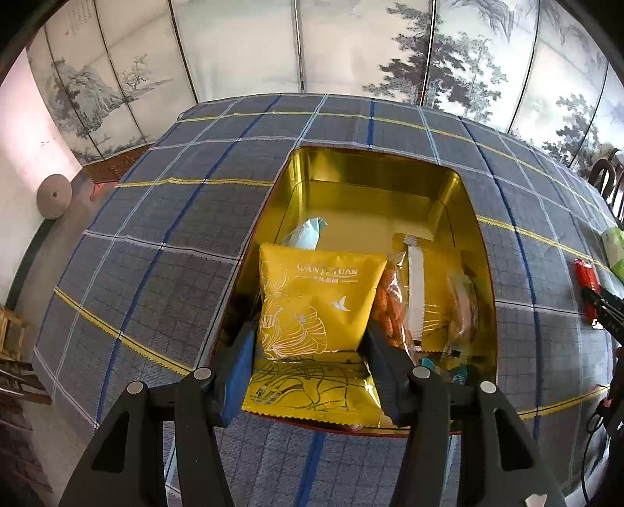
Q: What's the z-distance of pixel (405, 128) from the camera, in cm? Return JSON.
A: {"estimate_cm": 34.4}
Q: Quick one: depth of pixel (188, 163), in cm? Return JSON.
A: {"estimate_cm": 31.6}
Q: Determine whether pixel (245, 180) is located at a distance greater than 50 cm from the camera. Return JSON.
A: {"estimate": false}
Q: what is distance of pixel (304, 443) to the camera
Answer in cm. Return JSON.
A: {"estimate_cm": 13.4}
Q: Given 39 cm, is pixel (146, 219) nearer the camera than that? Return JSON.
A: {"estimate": true}
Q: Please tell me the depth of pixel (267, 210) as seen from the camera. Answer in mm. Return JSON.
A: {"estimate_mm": 181}
